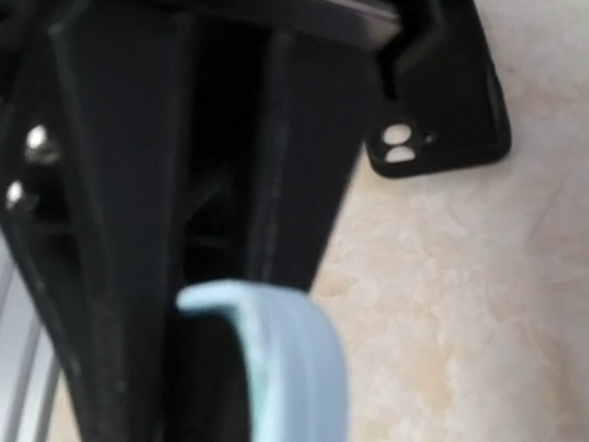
Between the surface at (x=398, y=134) and the surface at (x=354, y=344), the one closer to the camera is the surface at (x=354, y=344).
Depth-wise, of the surface at (x=7, y=309) and the surface at (x=224, y=182), the nearer is the surface at (x=224, y=182).
From the lens, the surface at (x=430, y=14) is about 14.1cm away.
In this image, the depth of the surface at (x=48, y=220) is roughly 12.9cm.
Looking through the camera, the surface at (x=353, y=375) is about 30.6cm away.
